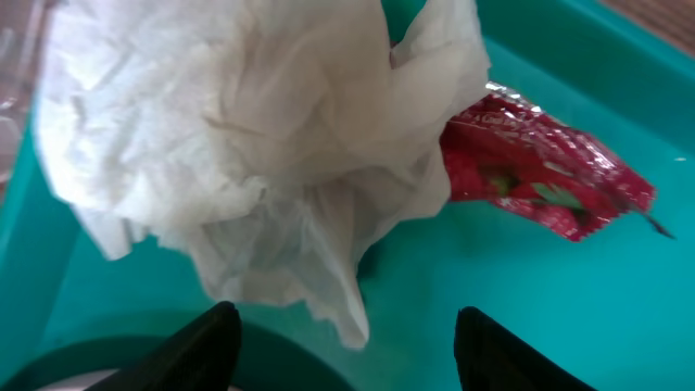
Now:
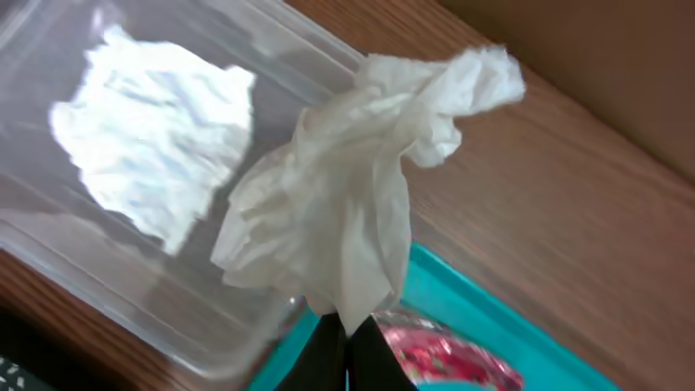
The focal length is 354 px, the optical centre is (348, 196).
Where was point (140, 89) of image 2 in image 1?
out of view
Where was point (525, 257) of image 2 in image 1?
out of view
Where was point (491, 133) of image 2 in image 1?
out of view
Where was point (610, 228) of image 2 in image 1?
out of view
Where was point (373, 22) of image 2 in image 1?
out of view
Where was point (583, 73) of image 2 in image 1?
out of view
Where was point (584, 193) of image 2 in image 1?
out of view
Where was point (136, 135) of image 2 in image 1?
out of view
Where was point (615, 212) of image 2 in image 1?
out of view
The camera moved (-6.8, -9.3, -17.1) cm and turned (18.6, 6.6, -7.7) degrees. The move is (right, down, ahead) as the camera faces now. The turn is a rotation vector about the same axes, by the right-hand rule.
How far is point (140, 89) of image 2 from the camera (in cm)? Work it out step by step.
Same point in image 1: out of view, so can't triangulate
Estimated depth ≈ 25.5 cm
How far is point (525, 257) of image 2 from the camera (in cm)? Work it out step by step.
Same point in image 1: out of view, so can't triangulate
Estimated depth ≈ 29.2 cm
